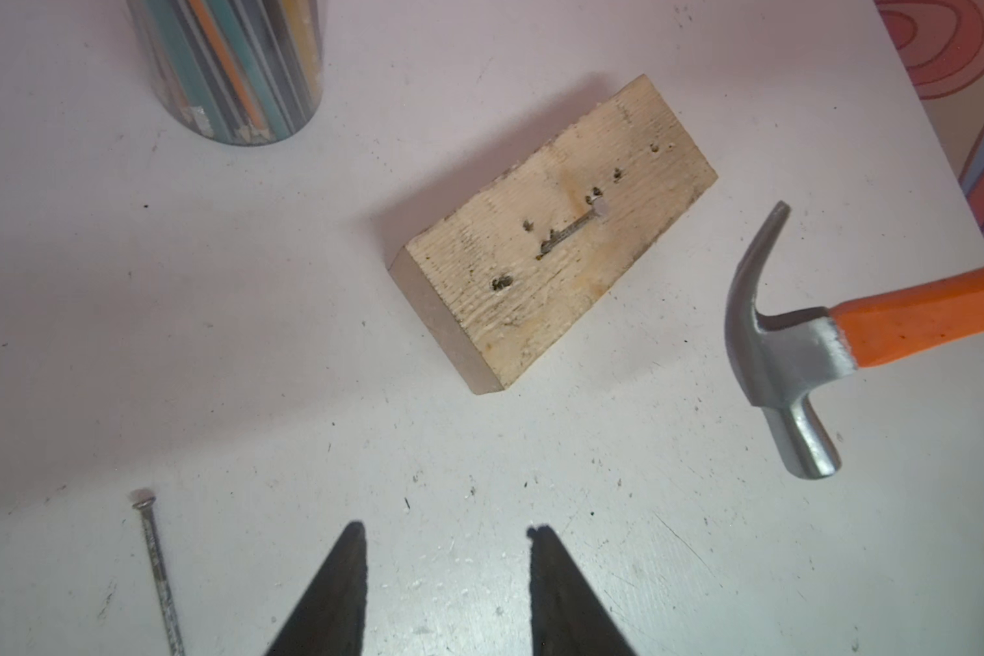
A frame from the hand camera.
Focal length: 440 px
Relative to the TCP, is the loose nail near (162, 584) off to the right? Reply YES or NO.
NO
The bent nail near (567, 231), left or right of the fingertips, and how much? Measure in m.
Right 0.063 meters
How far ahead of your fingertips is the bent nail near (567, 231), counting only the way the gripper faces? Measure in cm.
15.1 centimeters
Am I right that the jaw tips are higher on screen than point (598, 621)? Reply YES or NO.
YES
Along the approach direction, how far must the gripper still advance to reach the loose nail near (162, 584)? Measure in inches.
1.8 inches
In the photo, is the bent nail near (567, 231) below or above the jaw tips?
Above
